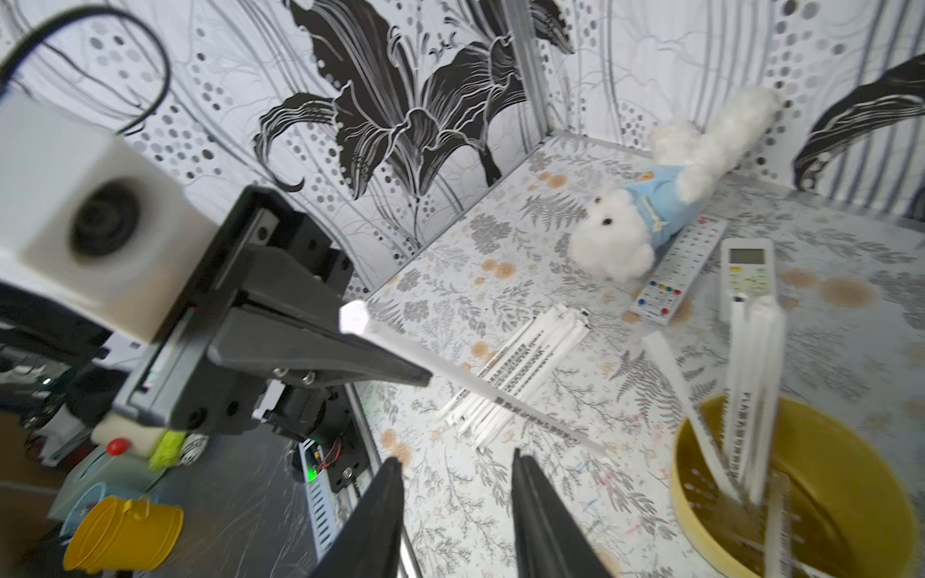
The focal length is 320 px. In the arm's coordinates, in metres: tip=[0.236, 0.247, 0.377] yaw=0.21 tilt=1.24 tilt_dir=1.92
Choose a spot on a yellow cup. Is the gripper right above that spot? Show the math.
Yellow cup: at (825, 505)
Spot straight below the gripper: (595, 575)
Offset right in the image ~ 0.191 m
Offset up in the image ~ 0.032 m
Image right, in the arm's axes = (cos(yaw), sin(yaw)) = (cos(0.21), sin(0.21)) = (0.978, 0.208)
Image up, in the arm's axes = (-sin(yaw), cos(yaw)) = (-0.208, 0.978)
Move = offset right * image right + offset up * image up = 0.191 * (0.978, 0.208) + 0.032 * (-0.208, 0.978) = (0.180, 0.071) m
Target = tip + move = (0.236, 0.247) + (0.180, 0.071) = (0.416, 0.318) m
Length of the move = sqrt(0.180**2 + 0.071**2) = 0.193 m
Lined up (within 0.02 m)? 0.193 >= 0.02, so no
